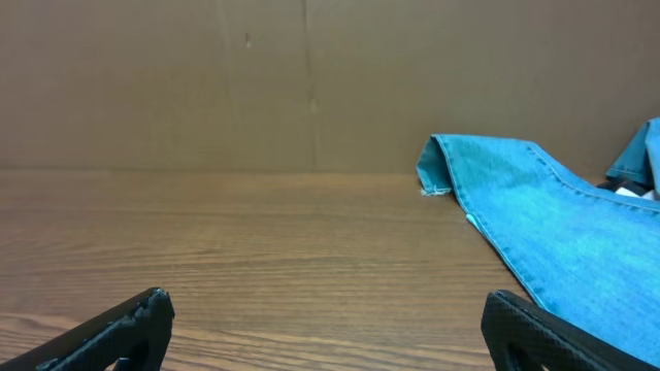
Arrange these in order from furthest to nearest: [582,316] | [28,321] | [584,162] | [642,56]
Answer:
[584,162] → [642,56] → [28,321] → [582,316]

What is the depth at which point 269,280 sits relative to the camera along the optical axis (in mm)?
377

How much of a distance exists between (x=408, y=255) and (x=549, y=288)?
0.145 metres

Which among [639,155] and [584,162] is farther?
[584,162]

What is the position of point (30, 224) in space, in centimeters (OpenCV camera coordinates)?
(-46.0, 6.2, 51.4)

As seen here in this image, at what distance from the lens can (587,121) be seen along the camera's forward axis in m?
0.550

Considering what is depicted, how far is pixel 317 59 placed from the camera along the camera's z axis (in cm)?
55.4

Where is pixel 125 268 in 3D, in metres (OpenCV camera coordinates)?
(-0.246, 0.103, 0.405)

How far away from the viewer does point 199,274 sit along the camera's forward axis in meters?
0.391

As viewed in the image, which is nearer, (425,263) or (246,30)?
(425,263)

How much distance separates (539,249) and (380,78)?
34.4 cm

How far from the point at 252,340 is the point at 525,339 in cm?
27.7

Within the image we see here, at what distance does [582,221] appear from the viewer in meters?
0.397

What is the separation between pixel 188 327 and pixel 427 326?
228mm

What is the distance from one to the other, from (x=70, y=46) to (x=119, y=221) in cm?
34.6

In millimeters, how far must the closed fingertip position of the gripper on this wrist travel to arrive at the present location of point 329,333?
237

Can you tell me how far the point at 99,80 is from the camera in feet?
2.024

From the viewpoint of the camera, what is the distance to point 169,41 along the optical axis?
569 mm

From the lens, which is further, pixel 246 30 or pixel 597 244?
pixel 246 30

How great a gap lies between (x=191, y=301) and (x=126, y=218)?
244 mm

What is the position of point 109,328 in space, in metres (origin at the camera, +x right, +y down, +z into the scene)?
(-0.045, 0.030, 0.069)

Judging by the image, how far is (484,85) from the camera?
1.782 ft

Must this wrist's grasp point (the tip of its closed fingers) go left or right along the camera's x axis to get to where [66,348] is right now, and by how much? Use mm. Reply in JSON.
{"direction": "left", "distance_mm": 47}

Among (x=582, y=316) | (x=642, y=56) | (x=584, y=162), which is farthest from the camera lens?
(x=584, y=162)

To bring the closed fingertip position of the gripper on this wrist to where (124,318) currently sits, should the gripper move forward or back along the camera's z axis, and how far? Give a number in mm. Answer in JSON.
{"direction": "back", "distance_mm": 21}

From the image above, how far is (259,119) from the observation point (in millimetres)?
612

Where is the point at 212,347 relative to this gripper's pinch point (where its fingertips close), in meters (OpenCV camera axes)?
(-0.102, 0.113, 0.205)
